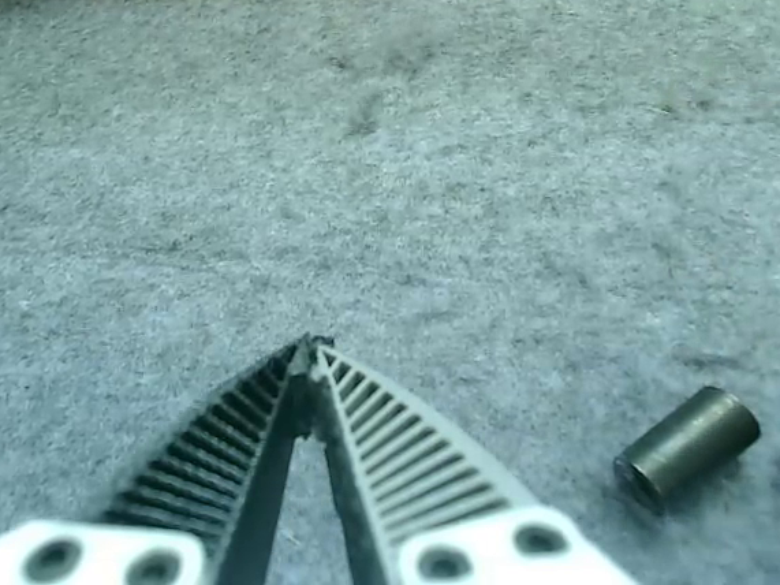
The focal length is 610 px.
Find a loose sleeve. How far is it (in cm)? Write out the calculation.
Position in the image: (687, 446)
Opposite edges: (630, 491), (743, 404)
Apparent size = √((743 - 630)² + (491 - 404)²) = 143 px
Physical size ≈ 3.7 cm
Depth = focal length · physical size / apparent size = 610 · 3.7 / 143 = 15.8 cm
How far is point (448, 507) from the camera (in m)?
0.082
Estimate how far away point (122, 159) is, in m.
0.277
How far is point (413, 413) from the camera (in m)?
0.101
